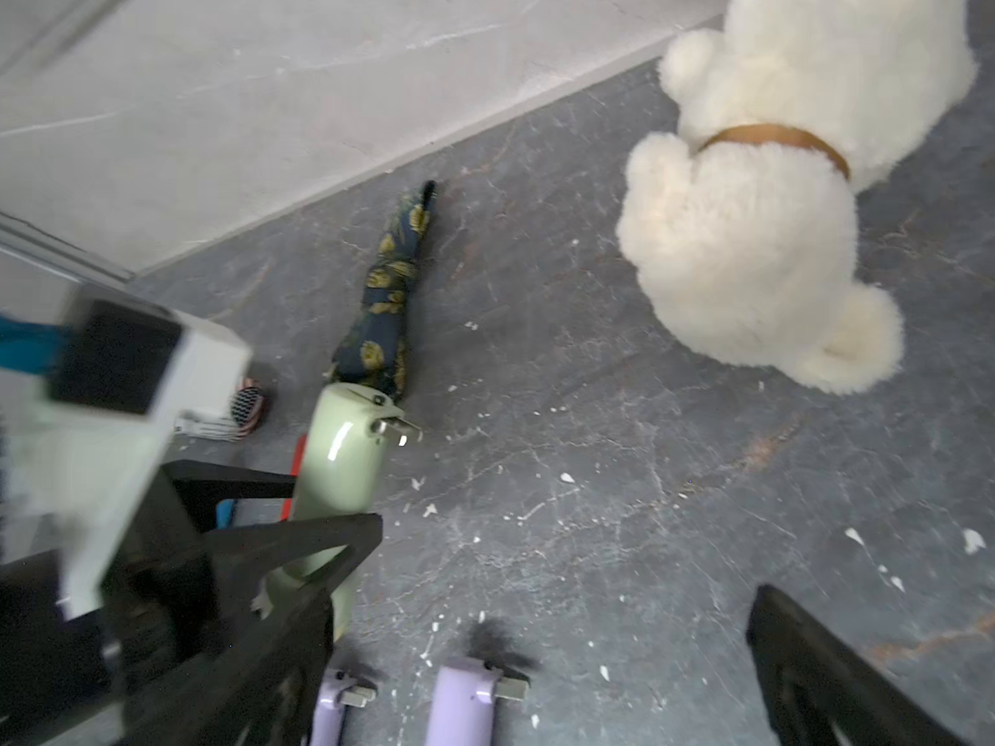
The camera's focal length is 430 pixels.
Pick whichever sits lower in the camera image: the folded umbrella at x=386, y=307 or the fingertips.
the fingertips

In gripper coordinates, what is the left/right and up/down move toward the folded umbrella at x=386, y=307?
left: 14.0 centimeters, down: 4.1 centimeters

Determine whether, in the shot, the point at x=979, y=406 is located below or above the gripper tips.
above

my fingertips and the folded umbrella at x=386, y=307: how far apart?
about 32.2 centimeters

